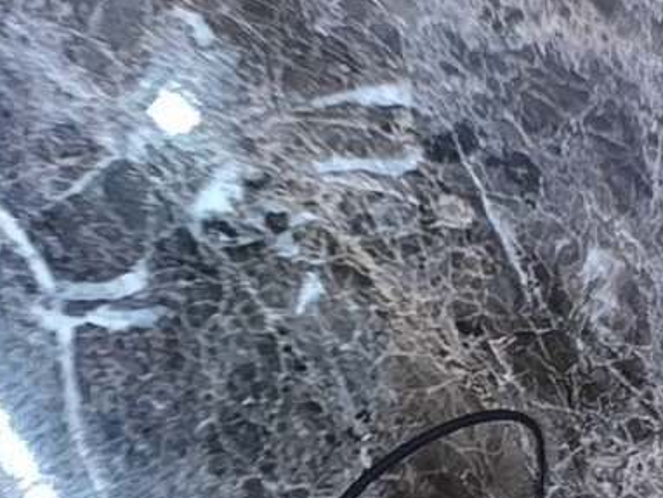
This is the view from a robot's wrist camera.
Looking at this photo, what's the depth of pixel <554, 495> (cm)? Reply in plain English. Pixel <554, 495> sits 11.8 centimeters from the camera.
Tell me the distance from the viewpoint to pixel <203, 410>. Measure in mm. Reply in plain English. From where the picture was taken, pixel <203, 410> is about 126 millimeters away.
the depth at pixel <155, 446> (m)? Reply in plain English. The camera sees pixel <155, 446> at a depth of 0.125 meters.
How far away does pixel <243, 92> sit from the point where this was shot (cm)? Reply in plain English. The estimated depth of pixel <243, 92> from the camera is 13.8 centimeters.
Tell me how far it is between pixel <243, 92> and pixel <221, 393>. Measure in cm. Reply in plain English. A string stretched from pixel <243, 92> to pixel <221, 393> would measure 7.0 centimeters.
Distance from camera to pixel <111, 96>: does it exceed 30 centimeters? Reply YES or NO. NO.
